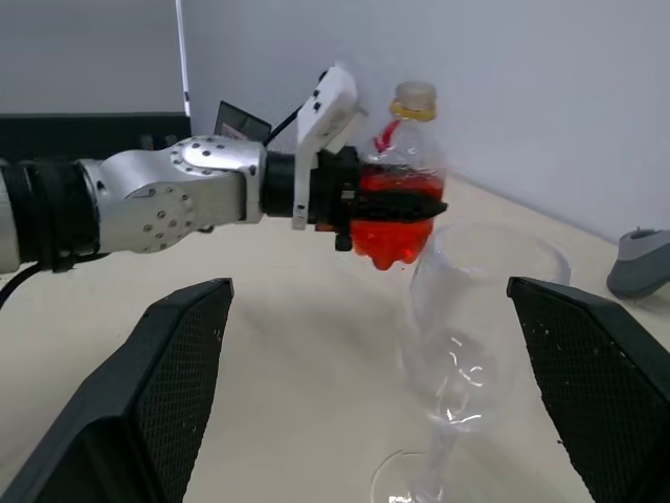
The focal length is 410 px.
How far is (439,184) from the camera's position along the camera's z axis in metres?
0.29

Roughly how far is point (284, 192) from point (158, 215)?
0.280 feet

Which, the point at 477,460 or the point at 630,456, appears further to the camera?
the point at 477,460

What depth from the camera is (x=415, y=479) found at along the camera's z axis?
0.26 m

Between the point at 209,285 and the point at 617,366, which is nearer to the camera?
the point at 617,366

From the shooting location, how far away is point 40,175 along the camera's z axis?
230 mm

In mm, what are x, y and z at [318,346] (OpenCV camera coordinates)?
(-10, 84, 358)

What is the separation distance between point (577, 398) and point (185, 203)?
0.25m

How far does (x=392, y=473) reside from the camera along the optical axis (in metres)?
0.26

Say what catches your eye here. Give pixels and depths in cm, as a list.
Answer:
- drink (388,227): 29.7 cm

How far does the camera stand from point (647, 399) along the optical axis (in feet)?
0.20

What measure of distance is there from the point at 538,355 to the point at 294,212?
8.83 inches

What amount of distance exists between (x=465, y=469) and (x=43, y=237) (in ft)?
0.96

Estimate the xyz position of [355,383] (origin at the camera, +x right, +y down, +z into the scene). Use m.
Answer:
(0.019, 0.104, 0.322)

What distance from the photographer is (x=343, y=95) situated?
0.25 m

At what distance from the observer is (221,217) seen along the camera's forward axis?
0.965 feet

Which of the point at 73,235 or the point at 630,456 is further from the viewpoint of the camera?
the point at 73,235

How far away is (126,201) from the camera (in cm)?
24.6
